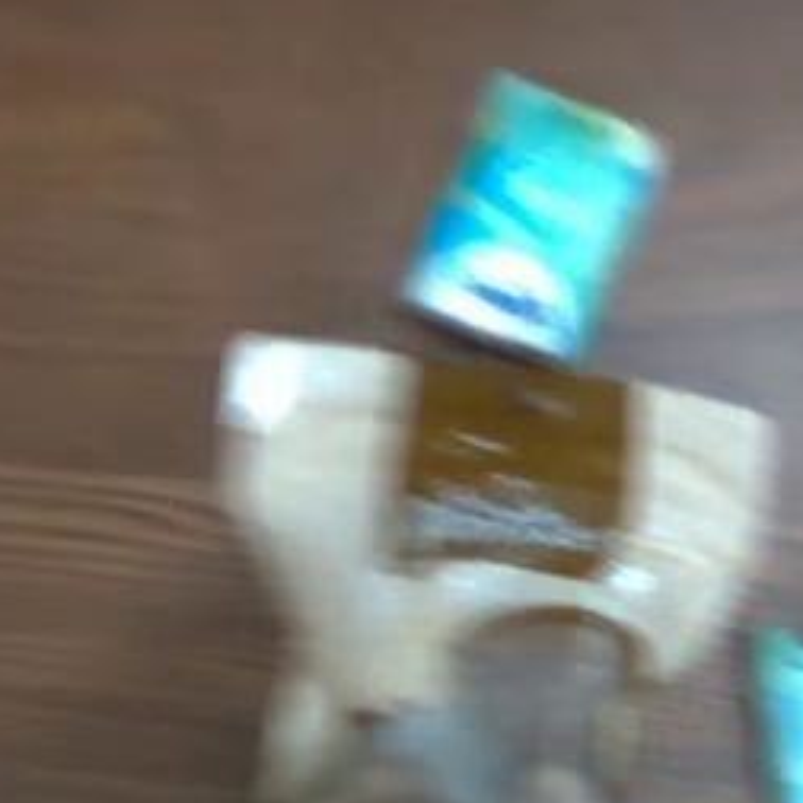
1. Tell me how wide the green packet at pixel [562, 167] is. Give it in centimeters. Just the number.
5.4
2. Tell me the distance from the viewpoint to the green packet at pixel [562, 167]. Give it in centimeters. Just the number.
30.1
